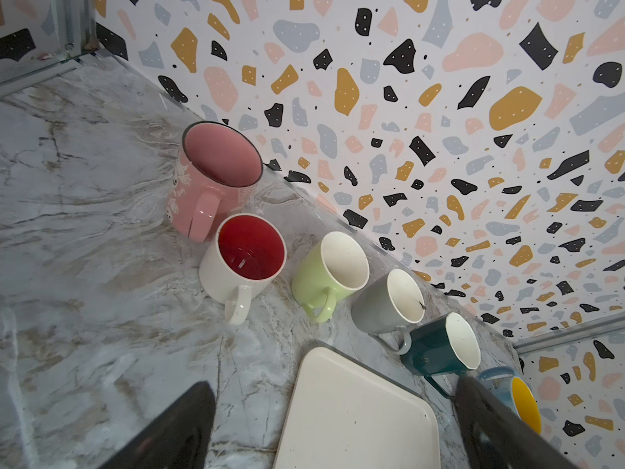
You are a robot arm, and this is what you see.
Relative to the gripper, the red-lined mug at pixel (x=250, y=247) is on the left.
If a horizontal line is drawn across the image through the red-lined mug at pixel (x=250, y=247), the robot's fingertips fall below it.
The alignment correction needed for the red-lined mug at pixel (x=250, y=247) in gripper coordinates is 0.119 m left and 0.080 m down.
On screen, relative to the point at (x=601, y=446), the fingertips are higher.
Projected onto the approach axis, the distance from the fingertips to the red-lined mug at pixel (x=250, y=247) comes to 0.259 m.
